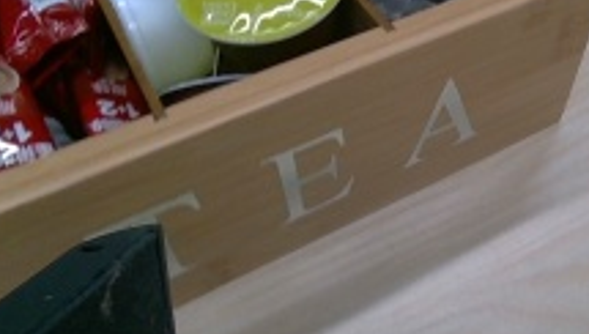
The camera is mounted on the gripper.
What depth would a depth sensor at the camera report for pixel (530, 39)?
That's 19.4 cm.
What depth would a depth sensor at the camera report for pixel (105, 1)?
That's 20.9 cm.
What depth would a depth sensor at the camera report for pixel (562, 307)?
That's 19.1 cm.
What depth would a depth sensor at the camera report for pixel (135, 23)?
That's 22.8 cm.
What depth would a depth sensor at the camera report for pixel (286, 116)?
That's 17.1 cm.
